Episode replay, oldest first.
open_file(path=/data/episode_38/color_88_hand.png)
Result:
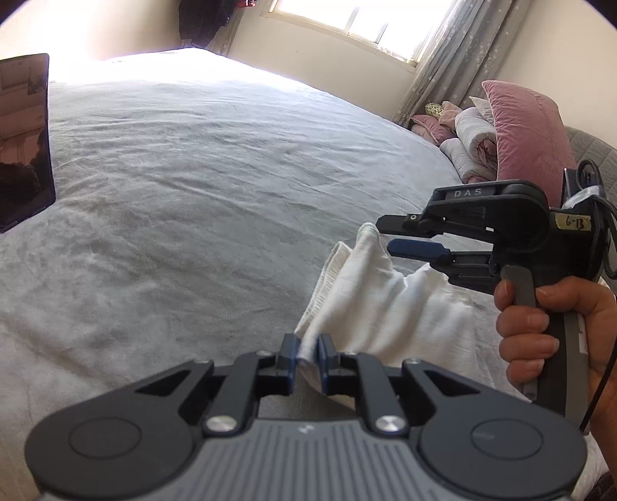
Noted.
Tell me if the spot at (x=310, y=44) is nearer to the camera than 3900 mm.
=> Yes
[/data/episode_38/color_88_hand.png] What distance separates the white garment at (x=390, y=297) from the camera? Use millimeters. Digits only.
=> 233
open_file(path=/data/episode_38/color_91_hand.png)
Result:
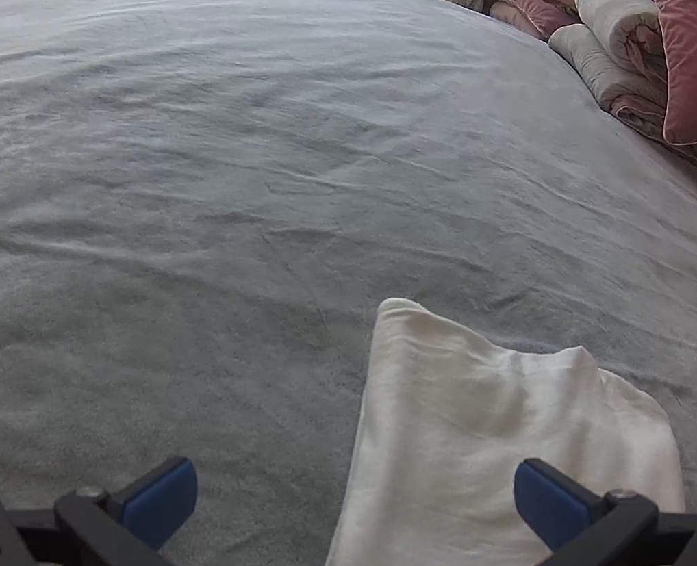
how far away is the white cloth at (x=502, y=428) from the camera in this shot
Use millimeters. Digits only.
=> 195
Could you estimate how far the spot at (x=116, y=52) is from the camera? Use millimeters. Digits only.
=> 404
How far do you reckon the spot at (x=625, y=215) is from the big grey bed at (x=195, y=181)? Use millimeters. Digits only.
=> 446
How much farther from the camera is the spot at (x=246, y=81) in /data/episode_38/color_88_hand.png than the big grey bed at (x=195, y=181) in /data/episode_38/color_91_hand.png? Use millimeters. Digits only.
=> 584
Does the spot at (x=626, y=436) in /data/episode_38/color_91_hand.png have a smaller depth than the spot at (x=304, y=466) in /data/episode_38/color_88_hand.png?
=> No
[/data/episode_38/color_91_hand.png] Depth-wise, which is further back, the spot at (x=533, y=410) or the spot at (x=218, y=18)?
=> spot at (x=218, y=18)
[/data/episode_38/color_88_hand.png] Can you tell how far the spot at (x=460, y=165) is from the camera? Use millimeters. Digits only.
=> 1050
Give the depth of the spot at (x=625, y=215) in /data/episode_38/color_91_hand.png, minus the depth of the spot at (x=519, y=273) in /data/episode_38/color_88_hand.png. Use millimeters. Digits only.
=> 346
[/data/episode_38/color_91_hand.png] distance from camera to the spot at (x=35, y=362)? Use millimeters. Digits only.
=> 173
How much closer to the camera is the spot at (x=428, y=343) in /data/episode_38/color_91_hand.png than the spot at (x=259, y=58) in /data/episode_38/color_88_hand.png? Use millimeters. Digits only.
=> 1788
